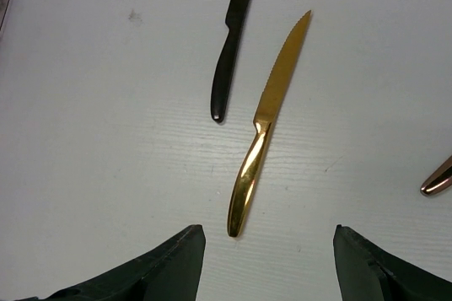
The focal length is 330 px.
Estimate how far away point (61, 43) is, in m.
0.375
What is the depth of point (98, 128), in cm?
33.9
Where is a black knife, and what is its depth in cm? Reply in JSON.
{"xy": [239, 4], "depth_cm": 32.1}
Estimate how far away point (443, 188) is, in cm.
24.7
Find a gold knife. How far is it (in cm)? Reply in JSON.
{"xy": [272, 97], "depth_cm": 29.5}
